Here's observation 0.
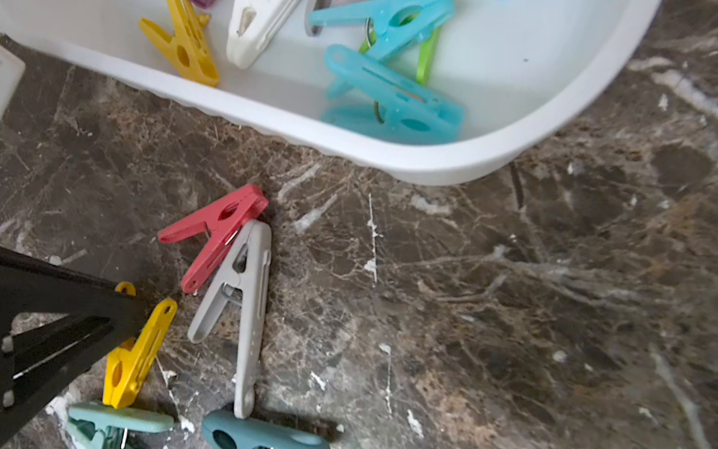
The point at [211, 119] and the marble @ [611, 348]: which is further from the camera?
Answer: The point at [211, 119] is the farther one.
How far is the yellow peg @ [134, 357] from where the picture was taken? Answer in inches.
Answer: Depth: 7.2 in.
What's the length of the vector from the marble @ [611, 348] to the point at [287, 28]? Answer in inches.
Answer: The distance is about 7.0 in.
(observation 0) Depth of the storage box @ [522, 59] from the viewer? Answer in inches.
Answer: Looks like 6.9 in.
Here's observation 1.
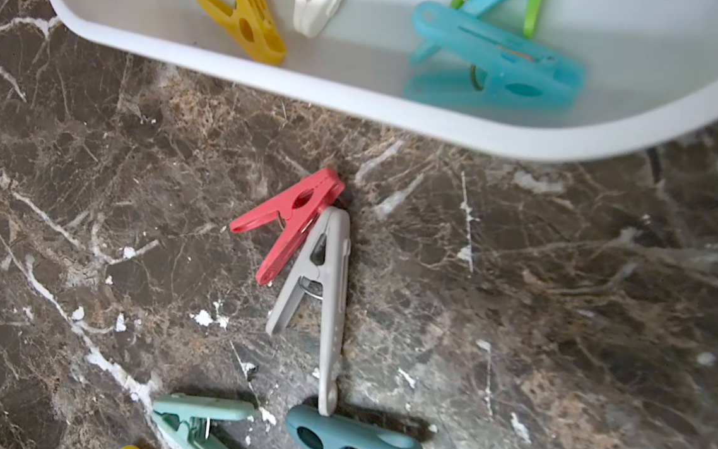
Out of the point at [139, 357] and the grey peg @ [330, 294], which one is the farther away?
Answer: The point at [139, 357].
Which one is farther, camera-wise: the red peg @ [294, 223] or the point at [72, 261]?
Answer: It would be the point at [72, 261].
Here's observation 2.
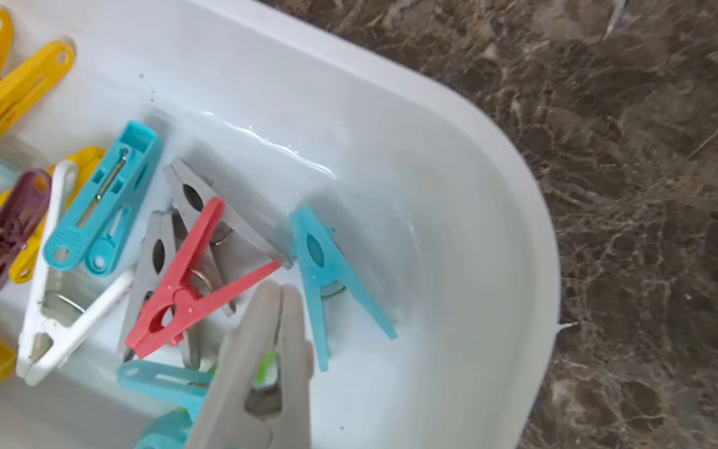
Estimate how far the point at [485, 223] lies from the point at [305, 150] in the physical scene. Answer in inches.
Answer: I'd say 2.8 in.
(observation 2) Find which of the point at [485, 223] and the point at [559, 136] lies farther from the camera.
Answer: The point at [559, 136].
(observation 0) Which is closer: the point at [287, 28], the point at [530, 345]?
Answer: The point at [530, 345] is in front.
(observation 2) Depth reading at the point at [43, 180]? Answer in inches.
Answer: Roughly 5.5 in.
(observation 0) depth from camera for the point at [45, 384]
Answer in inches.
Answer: About 5.9 in.
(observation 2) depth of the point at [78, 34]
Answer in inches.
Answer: Estimated at 5.8 in.
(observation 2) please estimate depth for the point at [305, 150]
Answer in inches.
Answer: I'd say 6.2 in.
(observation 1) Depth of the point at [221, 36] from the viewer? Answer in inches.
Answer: Roughly 8.2 in from the viewpoint.
